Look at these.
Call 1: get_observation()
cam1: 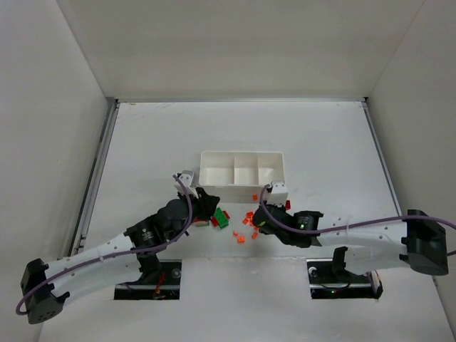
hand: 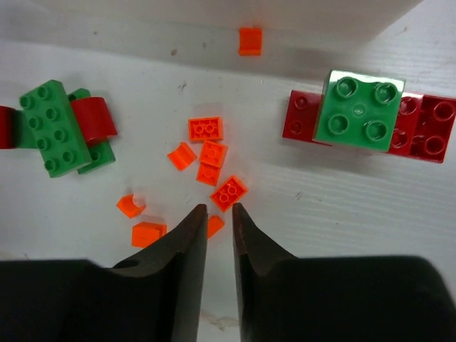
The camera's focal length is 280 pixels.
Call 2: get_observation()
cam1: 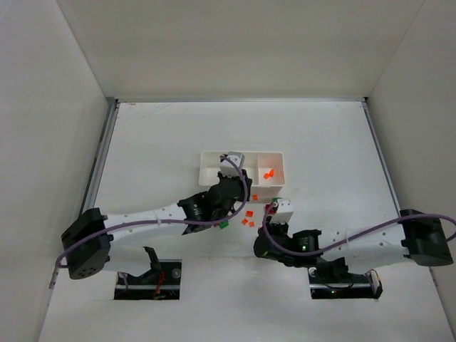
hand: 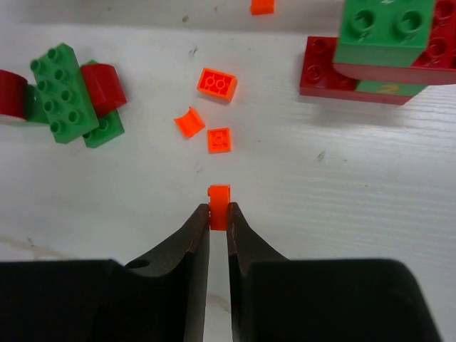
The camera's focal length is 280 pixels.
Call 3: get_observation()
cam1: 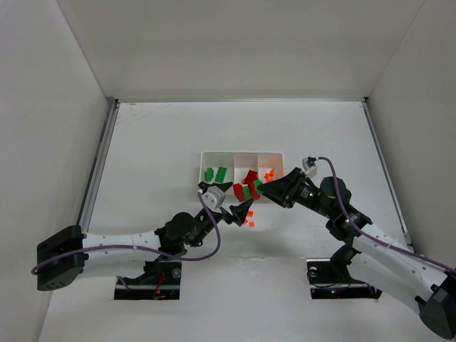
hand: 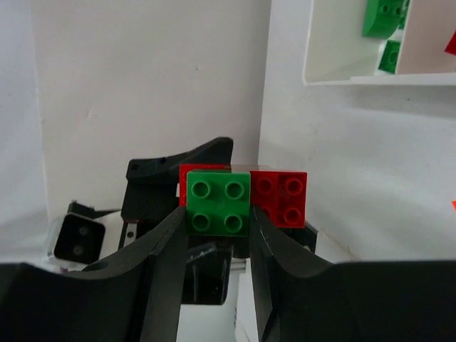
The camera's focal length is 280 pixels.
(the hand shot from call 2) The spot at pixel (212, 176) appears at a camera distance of 0.20 meters.
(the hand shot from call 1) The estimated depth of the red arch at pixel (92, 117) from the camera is 0.21 meters.
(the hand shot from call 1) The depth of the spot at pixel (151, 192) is 0.23 meters.
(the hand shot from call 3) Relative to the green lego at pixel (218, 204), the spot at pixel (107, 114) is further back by 0.57 meters.
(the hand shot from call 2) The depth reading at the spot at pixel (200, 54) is 0.21 meters.
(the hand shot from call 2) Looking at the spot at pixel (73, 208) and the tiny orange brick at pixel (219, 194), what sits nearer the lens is the tiny orange brick at pixel (219, 194).
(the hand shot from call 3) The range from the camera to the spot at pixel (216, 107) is 0.77 meters.
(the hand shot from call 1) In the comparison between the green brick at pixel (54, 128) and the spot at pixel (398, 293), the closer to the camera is the spot at pixel (398, 293).
